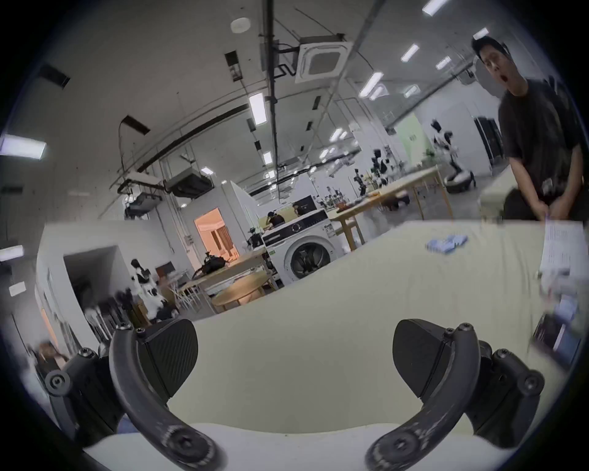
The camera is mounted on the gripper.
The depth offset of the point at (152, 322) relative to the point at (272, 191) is -5.89 m.
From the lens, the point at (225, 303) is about 1.46 m away.
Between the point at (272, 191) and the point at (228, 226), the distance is 3.23 m.
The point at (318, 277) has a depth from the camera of 0.84 m.
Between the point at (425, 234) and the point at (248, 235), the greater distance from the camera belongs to the point at (248, 235).
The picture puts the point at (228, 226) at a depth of 6.14 m.
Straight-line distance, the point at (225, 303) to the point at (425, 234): 1.62 m.
